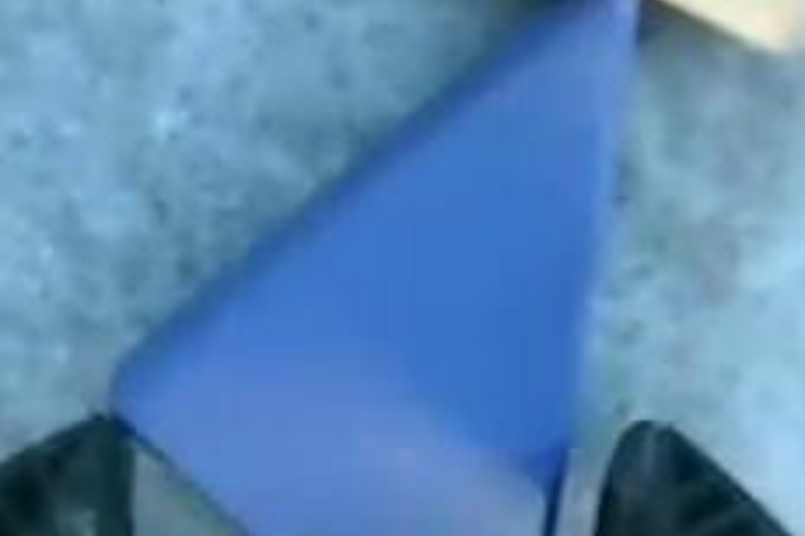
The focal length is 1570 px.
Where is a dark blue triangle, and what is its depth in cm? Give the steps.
Position in the image: (369, 394)
Edge pixels: (184, 309), (578, 372)
Span in the image = sqrt((578 - 184)^2 + (372 - 309)^2) = 399 px
True span ≈ 2.9 cm
Distance from the camera = focal length * true span / span in the image = 1570 * 2.9 / 399 = 11.4 cm
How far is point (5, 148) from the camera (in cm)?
11.7
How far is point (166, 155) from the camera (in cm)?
11.7
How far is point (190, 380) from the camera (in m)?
0.12
